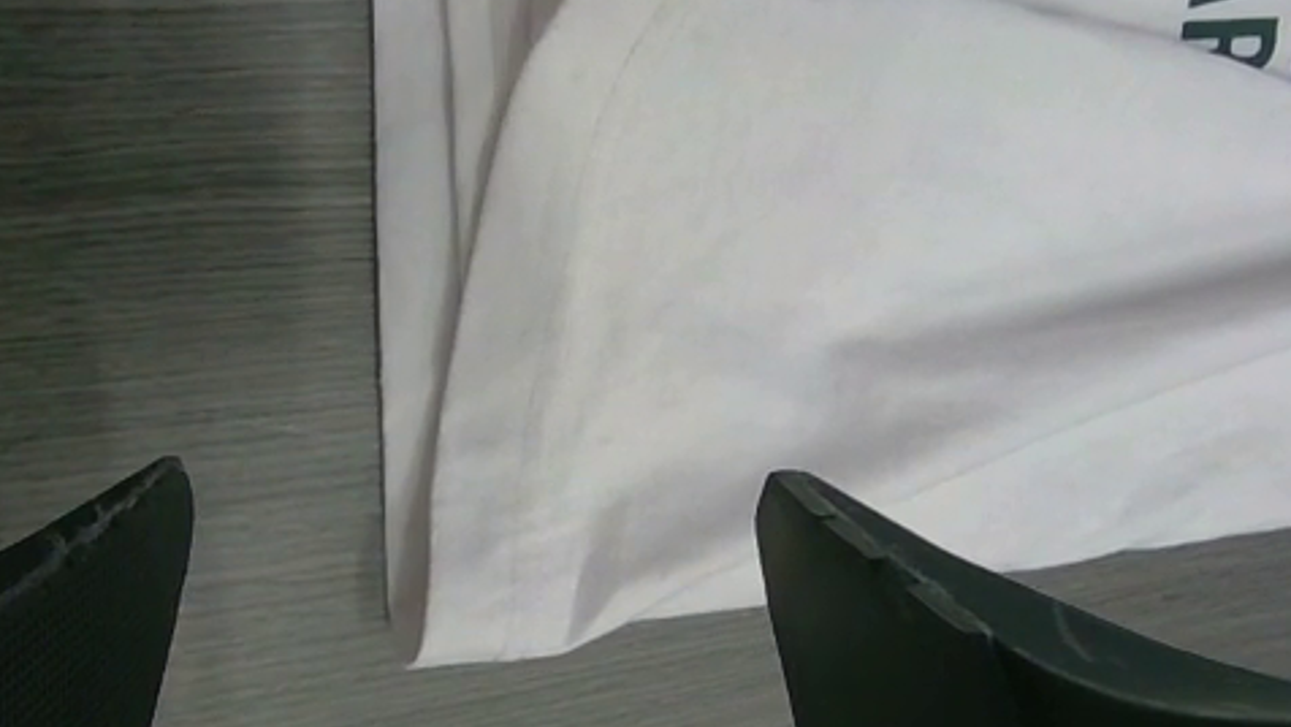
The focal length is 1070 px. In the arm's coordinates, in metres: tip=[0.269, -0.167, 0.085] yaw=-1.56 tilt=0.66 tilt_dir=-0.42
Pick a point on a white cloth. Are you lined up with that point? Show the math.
White cloth: pixel (1021, 272)
Where the gripper would land if it went straight down: (374, 345)
Offset right in the image ≈ 0.156 m
Offset up in the image ≈ 0.006 m
Image right, in the arm's axes = (cos(yaw), sin(yaw)) = (cos(-1.56), sin(-1.56)) = (0.011, -1.000)
Image up, in the arm's axes = (-sin(yaw), cos(yaw)) = (1.000, 0.011)
Move = offset right * image right + offset up * image up = 0.156 * (0.011, -1.000) + 0.006 * (1.000, 0.011) = (0.008, -0.156) m
Target = tip + move = (0.269, -0.167) + (0.008, -0.156) = (0.277, -0.323) m
Length of the move = sqrt(0.008^2 + (-0.156)^2) = 0.156 m
Lined up (within 0.02 m)? 0.156 >= 0.02, so no
